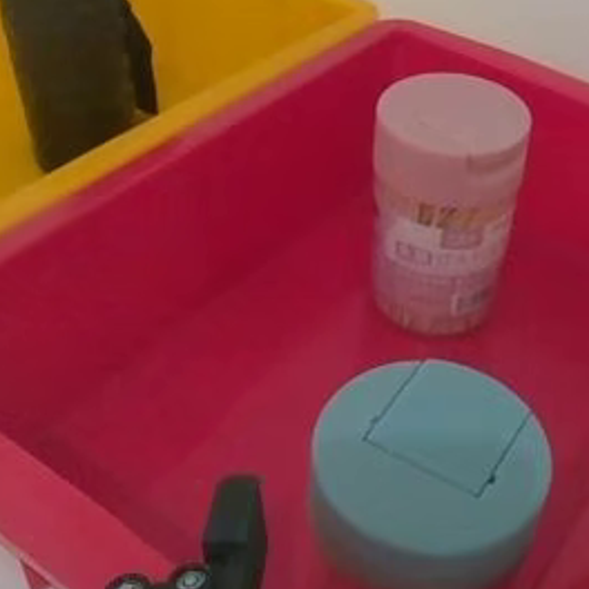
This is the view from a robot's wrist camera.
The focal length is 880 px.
From the image, the width of the pink jar is estimated at 44 millimetres.
The actual length of the pink jar is close to 88 millimetres.
The camera sees the pink jar at a depth of 265 millimetres.
